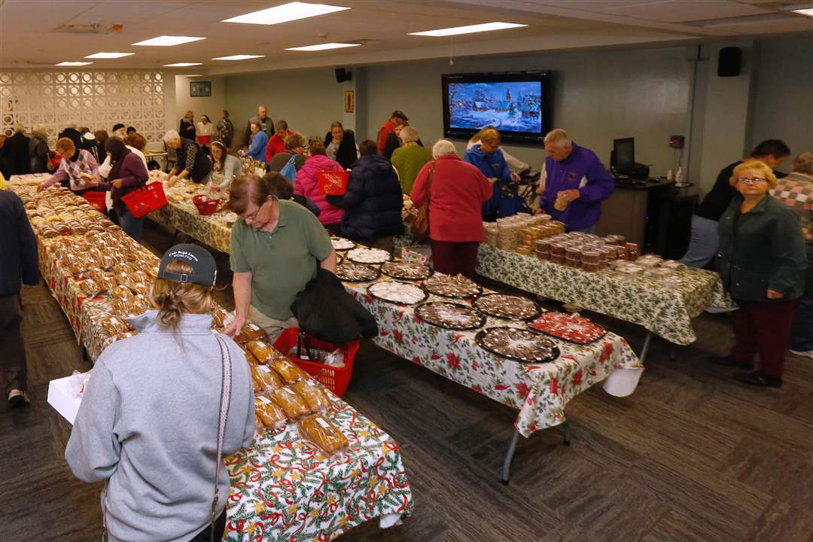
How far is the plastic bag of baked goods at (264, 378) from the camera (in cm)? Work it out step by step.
Edge pixels: (253, 365), (271, 391)
Real span ≈ 13.0 cm
Apparent span = sqrt((271 - 253)^2 + (391 - 365)^2) = 32 px
Focal length ≈ 630 px
Depth = focal length * real span / apparent span = 630 * 13.0 / 32 = 255.9 cm
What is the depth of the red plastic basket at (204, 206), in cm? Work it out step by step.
Edge pixels: (192, 202), (219, 202)
Real span ≈ 25.6 cm
Apparent span = 219 - 192 = 27 px
Depth = focal length * real span / apparent span = 630 * 25.6 / 27 = 597.3 cm
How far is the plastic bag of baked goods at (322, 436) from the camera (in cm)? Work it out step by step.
Edge pixels: (302, 418), (345, 450)
Real span ≈ 19.0 cm
Apparent span = sqrt((345 - 302)^2 + (450 - 418)^2) = 54 px
Depth = focal length * real span / apparent span = 630 * 19.0 / 54 = 221.7 cm
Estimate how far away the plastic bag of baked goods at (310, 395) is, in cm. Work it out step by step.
Edge pixels: (299, 379), (326, 409)
Real span ≈ 15.6 cm
Apparent span = sqrt((326 - 299)^2 + (409 - 379)^2) = 40 px
Depth = focal length * real span / apparent span = 630 * 15.6 / 40 = 245.7 cm
